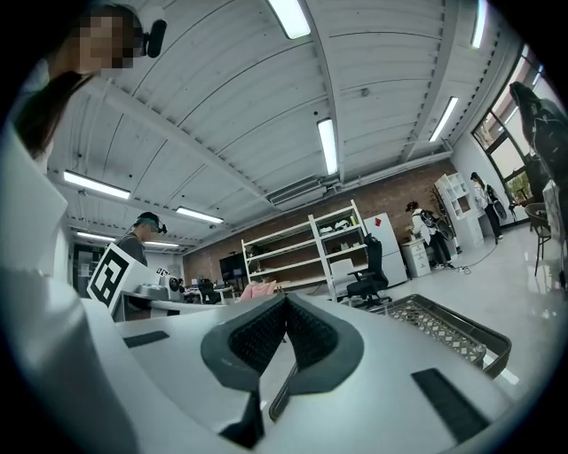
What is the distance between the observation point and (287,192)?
121.47 inches

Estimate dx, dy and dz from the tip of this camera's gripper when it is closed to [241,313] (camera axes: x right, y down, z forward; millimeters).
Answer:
(-23, 5, -26)

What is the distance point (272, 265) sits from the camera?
147.05 inches

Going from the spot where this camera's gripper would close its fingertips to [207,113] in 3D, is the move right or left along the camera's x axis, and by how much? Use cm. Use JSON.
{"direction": "left", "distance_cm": 96.8}

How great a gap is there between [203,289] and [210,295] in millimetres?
277

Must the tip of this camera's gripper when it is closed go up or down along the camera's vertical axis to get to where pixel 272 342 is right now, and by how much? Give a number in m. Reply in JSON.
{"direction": "down", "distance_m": 0.033}

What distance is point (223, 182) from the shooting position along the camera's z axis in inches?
98.03

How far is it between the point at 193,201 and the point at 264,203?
5.944ft

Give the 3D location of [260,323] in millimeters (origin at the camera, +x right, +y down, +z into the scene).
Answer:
(-18, 66, 81)

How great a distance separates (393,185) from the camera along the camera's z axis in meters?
2.921

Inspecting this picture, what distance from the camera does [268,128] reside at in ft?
5.482

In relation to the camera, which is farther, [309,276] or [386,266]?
[309,276]

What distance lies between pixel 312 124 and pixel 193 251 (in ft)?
20.220

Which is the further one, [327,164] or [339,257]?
[339,257]

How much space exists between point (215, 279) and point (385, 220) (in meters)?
5.552

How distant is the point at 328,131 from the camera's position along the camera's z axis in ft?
4.984

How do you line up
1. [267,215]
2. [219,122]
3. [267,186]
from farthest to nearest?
[267,215] > [267,186] > [219,122]

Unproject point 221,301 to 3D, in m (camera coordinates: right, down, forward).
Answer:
(-1.934, 2.213, 3.524)

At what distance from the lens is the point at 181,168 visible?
6.003 feet

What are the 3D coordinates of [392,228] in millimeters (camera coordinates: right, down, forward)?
(2614, -3, 2784)

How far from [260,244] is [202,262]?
122.26 inches

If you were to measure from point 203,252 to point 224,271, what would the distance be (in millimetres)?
1845

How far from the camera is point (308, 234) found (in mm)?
3527

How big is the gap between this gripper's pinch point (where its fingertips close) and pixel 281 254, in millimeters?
3647

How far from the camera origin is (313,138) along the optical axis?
2006 mm

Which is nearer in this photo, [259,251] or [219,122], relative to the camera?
[219,122]

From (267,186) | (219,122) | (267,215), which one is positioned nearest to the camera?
(219,122)
